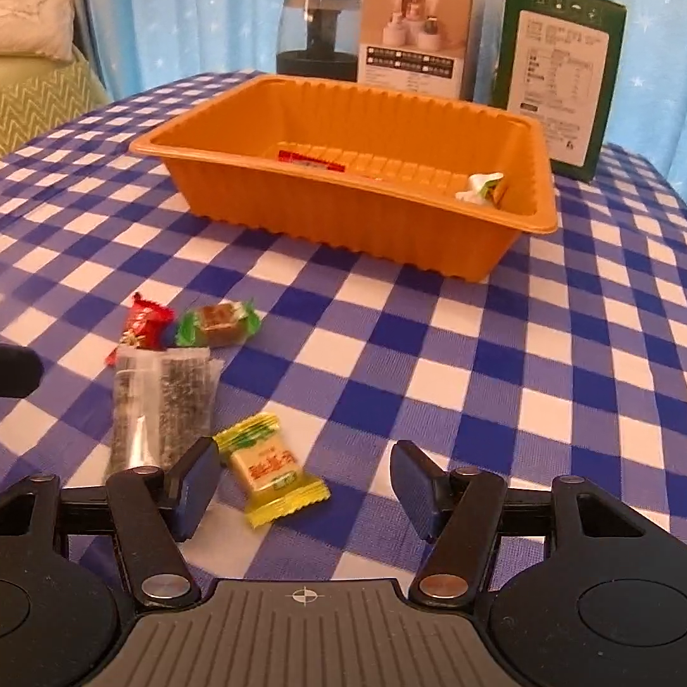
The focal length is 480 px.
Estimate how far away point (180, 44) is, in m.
1.095
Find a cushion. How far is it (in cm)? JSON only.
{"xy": [0, 119], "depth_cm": 97.6}
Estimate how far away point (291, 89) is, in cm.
41.6
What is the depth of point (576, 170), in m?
0.424
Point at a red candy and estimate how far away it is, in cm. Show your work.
Location: (148, 319)
Edge pixels: (126, 318), (164, 330)
Size in pixels = sqrt((164 - 126)^2 + (330 - 318)^2) = 40 px
Physical size ≈ 2.0 cm
Depth = focal length * physical size / size in pixels = 480 * 2.0 / 40 = 24.0 cm
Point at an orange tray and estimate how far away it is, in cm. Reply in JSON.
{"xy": [408, 151], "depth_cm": 40.5}
